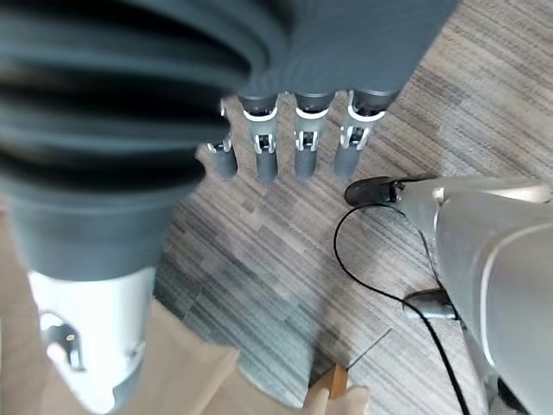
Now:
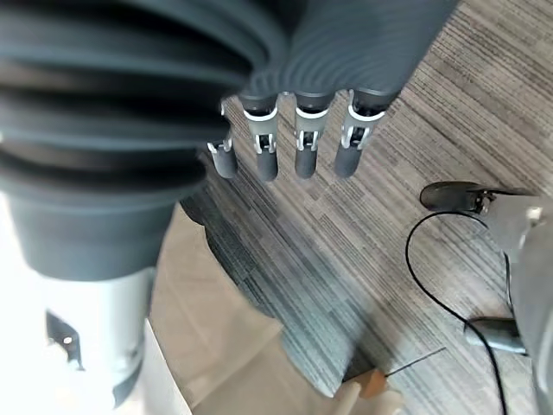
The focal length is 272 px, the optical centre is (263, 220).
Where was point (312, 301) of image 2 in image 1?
[265, 314]
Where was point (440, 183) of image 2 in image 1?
[359, 181]
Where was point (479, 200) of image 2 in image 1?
[392, 190]
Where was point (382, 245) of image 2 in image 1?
[321, 245]
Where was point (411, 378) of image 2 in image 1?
[369, 365]
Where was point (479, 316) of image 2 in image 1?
[412, 292]
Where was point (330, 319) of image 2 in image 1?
[286, 328]
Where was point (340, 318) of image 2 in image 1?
[296, 324]
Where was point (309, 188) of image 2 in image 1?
[244, 201]
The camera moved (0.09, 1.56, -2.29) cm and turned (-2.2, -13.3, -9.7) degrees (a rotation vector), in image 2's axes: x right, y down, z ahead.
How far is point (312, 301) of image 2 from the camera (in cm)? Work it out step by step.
In image 1: (265, 314)
Lens distortion: small
With the camera's turn undone = (265, 314) rotated by (2.2, 13.3, 9.7) degrees = (313, 309)
Parallax in y = 309 - 301 = 8 px, too small to triangulate
Depth by eye ≈ 79.6 cm
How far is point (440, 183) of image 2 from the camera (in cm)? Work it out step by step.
In image 1: (359, 181)
Lens distortion: small
With the camera's turn undone = (359, 181) rotated by (2.2, 13.3, 9.7) degrees = (446, 190)
Parallax in y = 190 - 183 = 7 px, too small to triangulate
Depth by eye ≈ 60.2 cm
